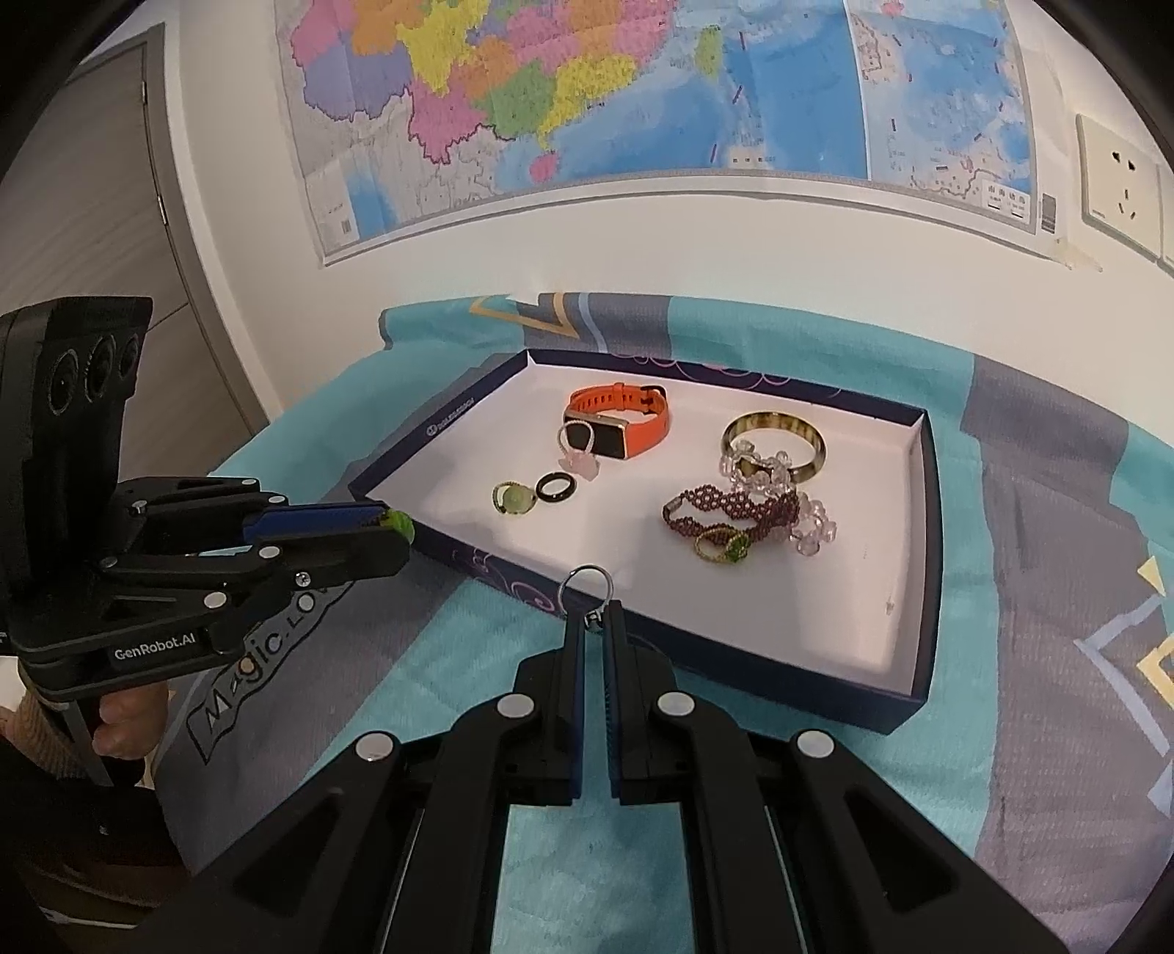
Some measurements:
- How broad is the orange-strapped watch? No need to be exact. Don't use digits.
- six centimetres
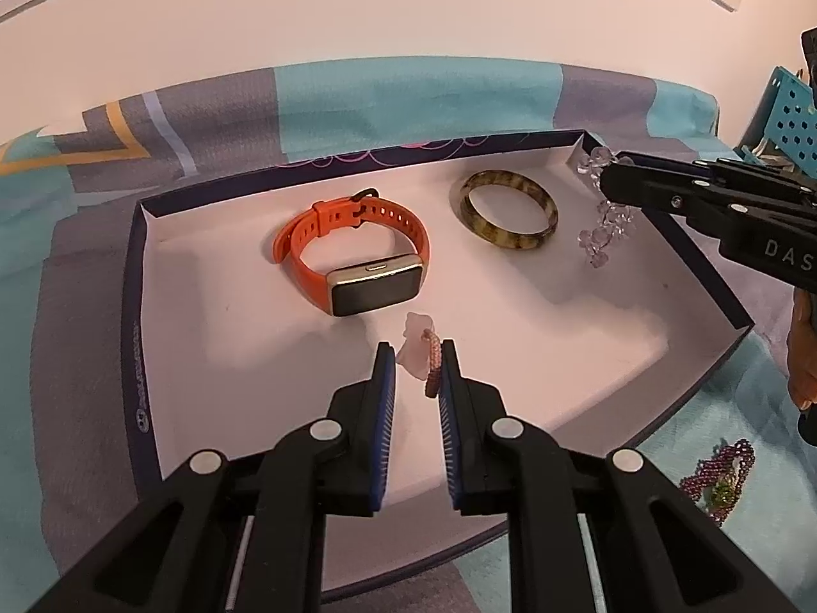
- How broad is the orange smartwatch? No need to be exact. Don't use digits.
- six centimetres
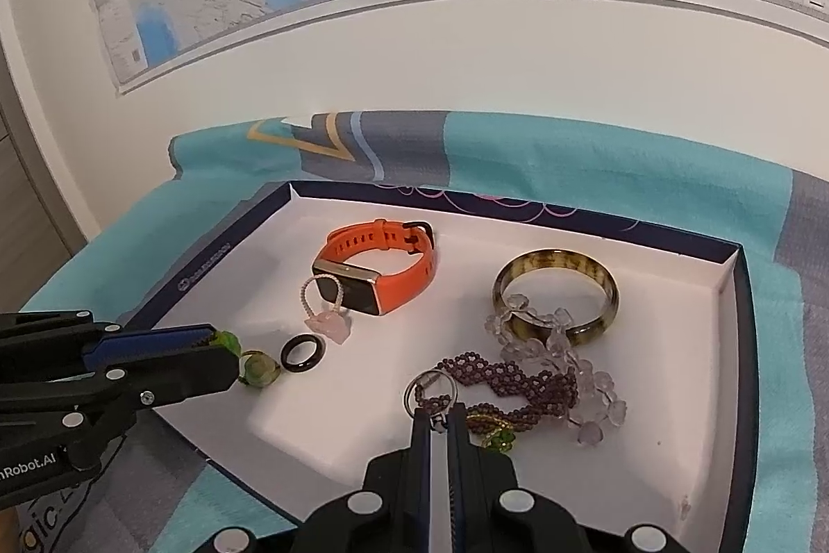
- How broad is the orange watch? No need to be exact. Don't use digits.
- six centimetres
